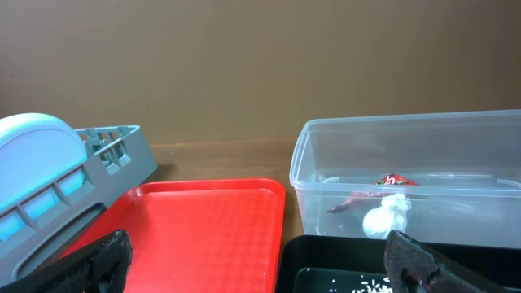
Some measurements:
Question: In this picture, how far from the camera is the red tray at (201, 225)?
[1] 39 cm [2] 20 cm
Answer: [1]

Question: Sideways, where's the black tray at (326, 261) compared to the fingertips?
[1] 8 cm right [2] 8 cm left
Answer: [1]

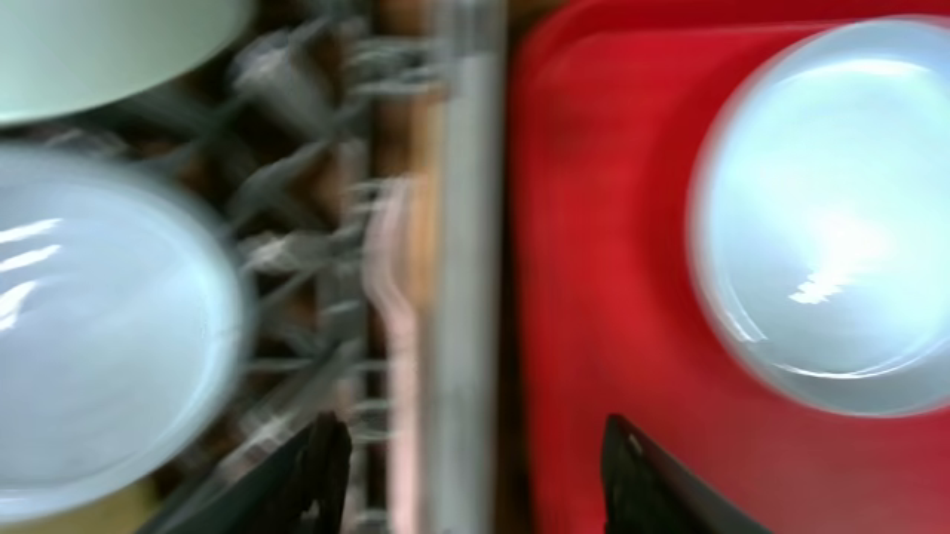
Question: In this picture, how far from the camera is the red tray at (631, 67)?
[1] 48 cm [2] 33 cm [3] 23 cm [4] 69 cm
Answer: [3]

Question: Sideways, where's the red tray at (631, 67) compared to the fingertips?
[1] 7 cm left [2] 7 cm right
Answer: [2]

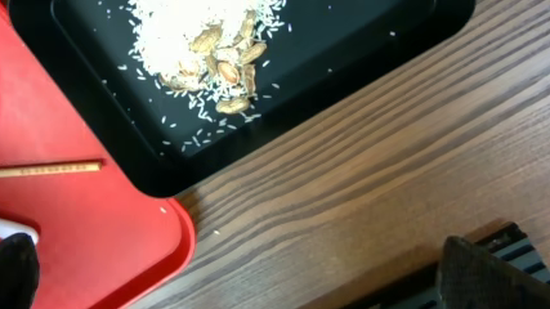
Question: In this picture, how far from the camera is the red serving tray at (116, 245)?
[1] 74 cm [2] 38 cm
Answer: [2]

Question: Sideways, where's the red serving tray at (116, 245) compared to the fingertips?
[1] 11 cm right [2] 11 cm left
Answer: [2]

